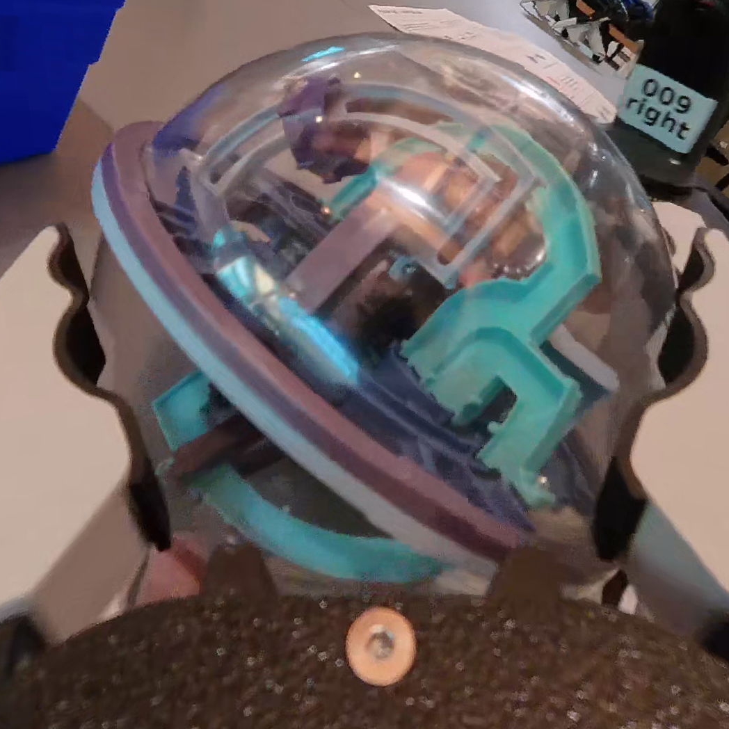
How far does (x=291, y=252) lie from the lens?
10.7 centimetres

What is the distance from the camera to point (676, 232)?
0.632ft

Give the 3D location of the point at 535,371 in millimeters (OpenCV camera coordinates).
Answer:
(34, 0, 112)

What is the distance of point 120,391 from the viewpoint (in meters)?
0.13

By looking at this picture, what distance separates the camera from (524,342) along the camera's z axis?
4.38 inches

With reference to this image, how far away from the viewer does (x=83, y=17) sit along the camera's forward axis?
0.598 ft

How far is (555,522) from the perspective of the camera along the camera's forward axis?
0.371ft

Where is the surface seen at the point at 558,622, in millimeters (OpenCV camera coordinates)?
(18, 23, 57)

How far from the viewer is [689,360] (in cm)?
9.1

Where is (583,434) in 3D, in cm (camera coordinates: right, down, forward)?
(4.5, 1.3, 11.7)

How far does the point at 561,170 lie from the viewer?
0.12m

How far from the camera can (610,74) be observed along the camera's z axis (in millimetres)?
1350

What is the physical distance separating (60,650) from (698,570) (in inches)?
2.50

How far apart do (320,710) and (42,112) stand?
240 millimetres
